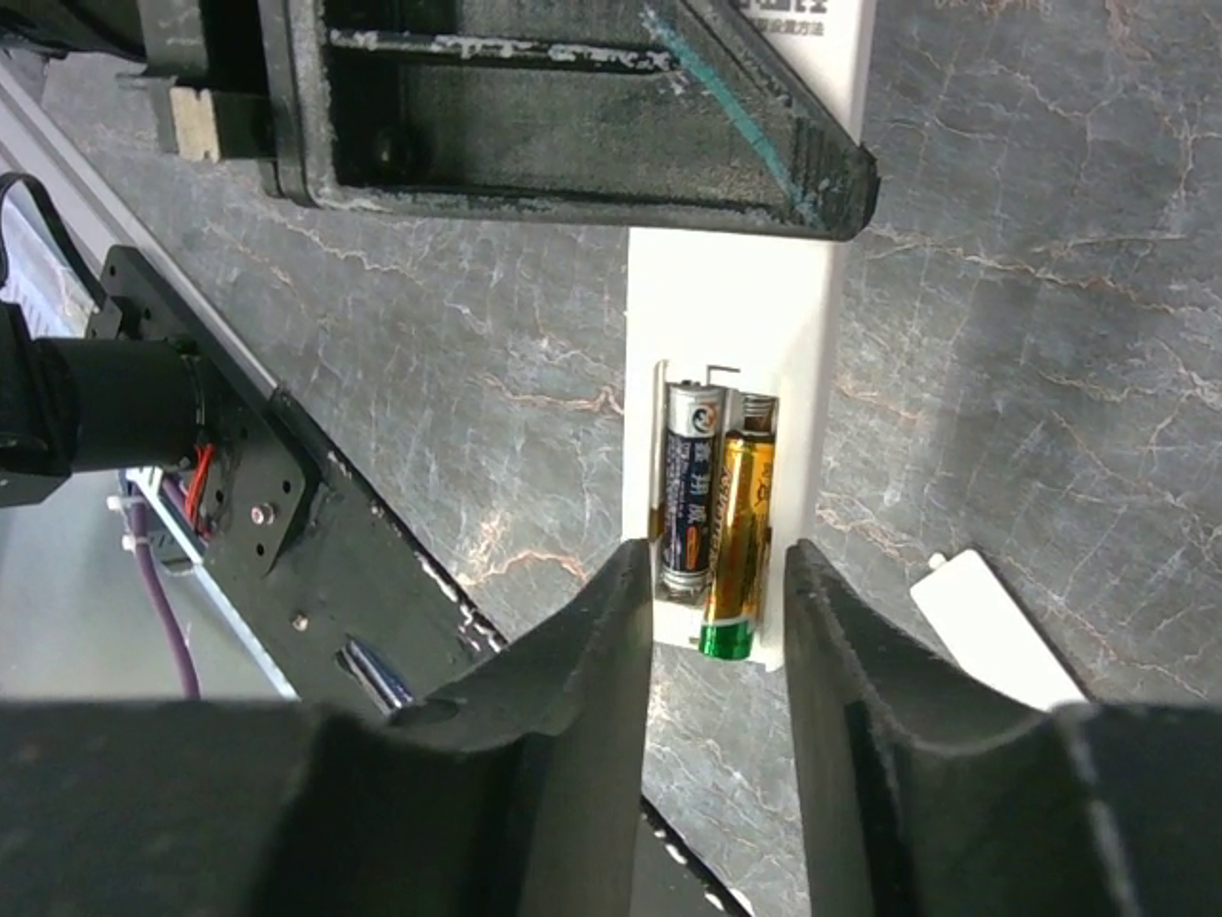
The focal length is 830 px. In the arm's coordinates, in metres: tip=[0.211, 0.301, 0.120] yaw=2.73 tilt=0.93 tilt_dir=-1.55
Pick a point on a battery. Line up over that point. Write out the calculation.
Battery: at (694, 402)
Where the gripper would land: (727, 550)
Offset right in the picture: about -0.003 m
Offset up in the picture: about 0.027 m
Picture right, in the arm's axes = (cos(yaw), sin(yaw)) = (cos(2.73), sin(2.73)) = (-0.916, 0.400)
Picture up, in the arm's axes = (-sin(yaw), cos(yaw)) = (-0.400, -0.916)
Move = offset right * picture right + offset up * picture up = -0.003 * (-0.916, 0.400) + 0.027 * (-0.400, -0.916) = (-0.008, -0.026) m
New position = tip + move = (0.211, 0.301) + (-0.008, -0.026) = (0.203, 0.275) m
Length of the move = sqrt((-0.008)^2 + (-0.026)^2) = 0.027 m
Lined up already (within 0.02 m)? 0.027 >= 0.02, so no
